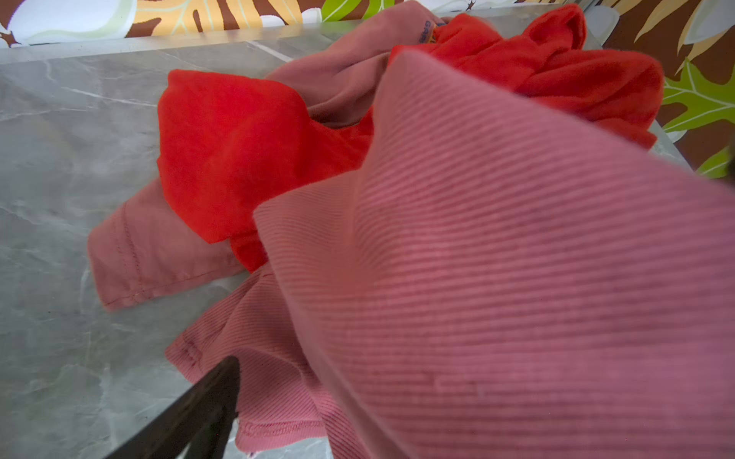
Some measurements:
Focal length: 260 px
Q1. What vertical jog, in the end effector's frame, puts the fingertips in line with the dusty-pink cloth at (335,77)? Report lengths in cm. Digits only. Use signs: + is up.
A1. 9.6

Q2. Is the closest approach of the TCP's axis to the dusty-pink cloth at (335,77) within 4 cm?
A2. no

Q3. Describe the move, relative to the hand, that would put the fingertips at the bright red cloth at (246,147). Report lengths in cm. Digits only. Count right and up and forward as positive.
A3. [-6.9, 5.9, 9.6]

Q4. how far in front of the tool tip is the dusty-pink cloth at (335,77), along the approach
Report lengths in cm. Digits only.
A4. 18.3

